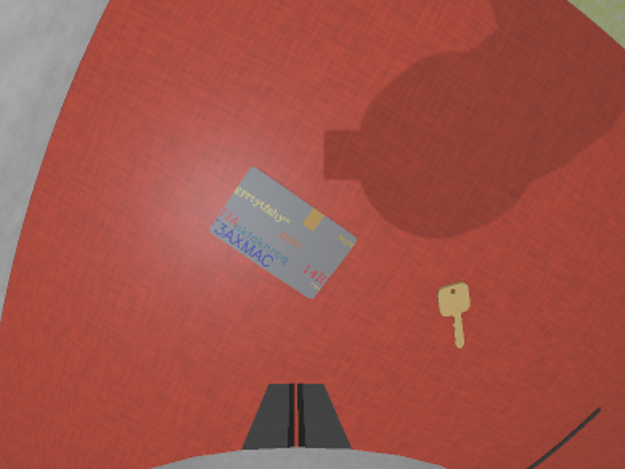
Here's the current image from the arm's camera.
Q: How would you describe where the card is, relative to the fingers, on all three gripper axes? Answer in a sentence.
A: Getting the fingertips onto the card requires moving 1cm left, 0cm up and 17cm forward.
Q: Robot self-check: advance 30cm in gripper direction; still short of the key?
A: no
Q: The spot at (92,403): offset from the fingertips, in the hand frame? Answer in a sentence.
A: Along the gripper's own axes, the spot at (92,403) is offset from the fingertips by 18cm left, 15cm down and 18cm forward.
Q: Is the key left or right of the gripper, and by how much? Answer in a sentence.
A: Measured left/right from the fingertips, the key sits 12cm right.
